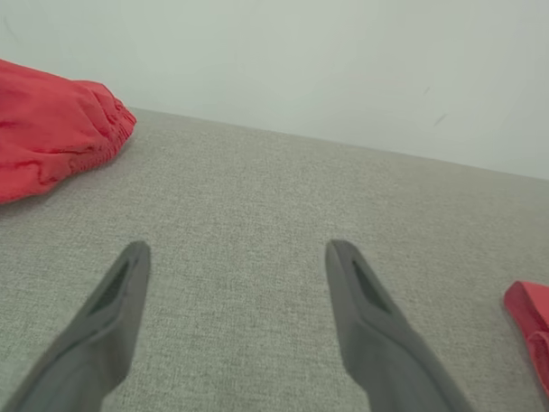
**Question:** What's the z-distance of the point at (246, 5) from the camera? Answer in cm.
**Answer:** 55.3

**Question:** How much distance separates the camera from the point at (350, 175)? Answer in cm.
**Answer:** 37.6

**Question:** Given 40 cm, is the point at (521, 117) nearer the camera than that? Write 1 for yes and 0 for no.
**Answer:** 0

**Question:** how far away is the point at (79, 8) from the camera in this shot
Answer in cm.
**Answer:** 54.4

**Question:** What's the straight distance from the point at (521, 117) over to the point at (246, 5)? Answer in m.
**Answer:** 0.396

